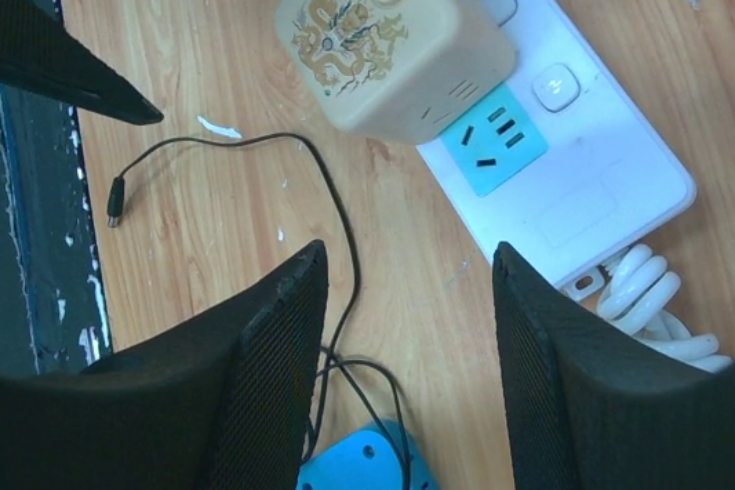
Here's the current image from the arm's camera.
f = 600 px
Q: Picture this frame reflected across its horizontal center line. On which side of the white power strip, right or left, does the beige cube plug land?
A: Left.
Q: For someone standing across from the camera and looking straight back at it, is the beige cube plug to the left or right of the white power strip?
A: Right.
